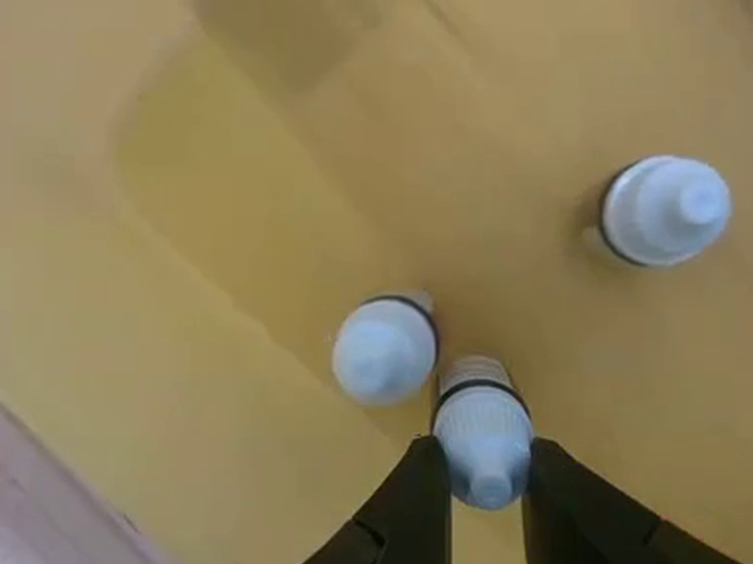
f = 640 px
the bottle distance from lens	10 centimeters
